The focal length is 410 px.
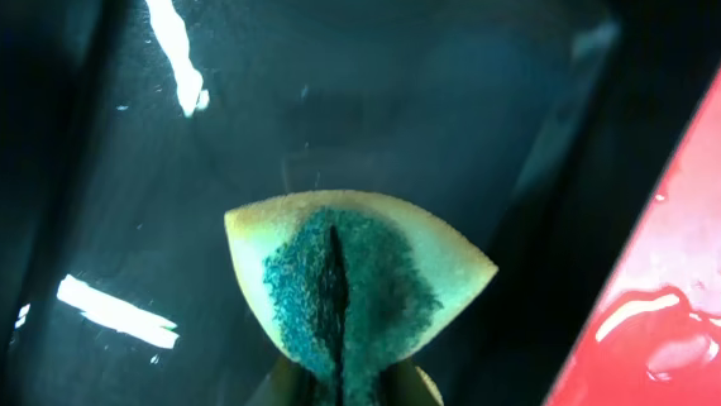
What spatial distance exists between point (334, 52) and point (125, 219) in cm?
9.8

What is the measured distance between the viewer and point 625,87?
0.470ft

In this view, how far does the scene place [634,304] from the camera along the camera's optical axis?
0.573 ft

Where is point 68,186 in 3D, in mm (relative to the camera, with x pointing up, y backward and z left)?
(6, -144, 106)

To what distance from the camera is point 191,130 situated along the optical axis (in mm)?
145

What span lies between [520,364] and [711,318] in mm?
97

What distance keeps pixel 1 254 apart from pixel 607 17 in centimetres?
22.5

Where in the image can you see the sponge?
[353,278]

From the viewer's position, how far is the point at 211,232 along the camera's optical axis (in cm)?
15.3

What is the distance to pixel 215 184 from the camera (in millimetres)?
149

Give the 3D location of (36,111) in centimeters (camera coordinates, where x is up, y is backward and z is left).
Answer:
(2.8, -12.2, 10.1)

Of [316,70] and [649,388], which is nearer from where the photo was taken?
[316,70]

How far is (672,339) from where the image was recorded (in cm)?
18.0

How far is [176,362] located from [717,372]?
0.231 m

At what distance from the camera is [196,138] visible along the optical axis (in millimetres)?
145

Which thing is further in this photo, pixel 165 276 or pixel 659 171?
pixel 165 276

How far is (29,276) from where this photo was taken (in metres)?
0.147
